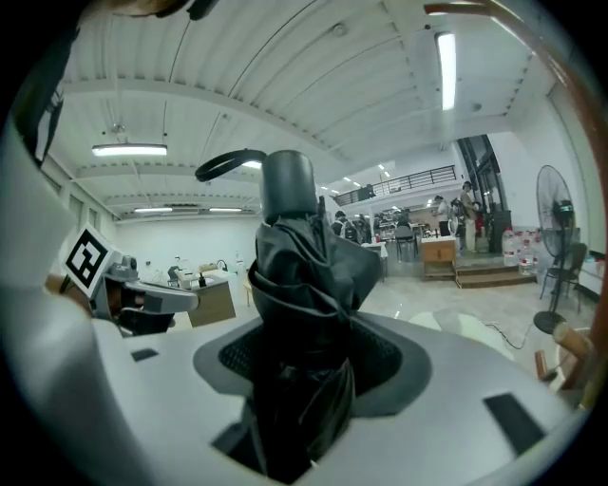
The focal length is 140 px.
1. Tell me the distance from the viewpoint to the surface at column 410, row 310. Give it in m. Format: JSON
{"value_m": 1.51}
2. Give me the depth of the surface at column 385, row 149. Give it in m. Format: JSON
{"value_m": 2.75}
3. Is it the surface at column 428, row 251 or the surface at column 386, row 253 that's closer to the camera? Format: JSON
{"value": "surface at column 428, row 251"}
4. What's the range from the camera to the surface at column 222, row 246, in m? Format: JSON
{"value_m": 4.94}
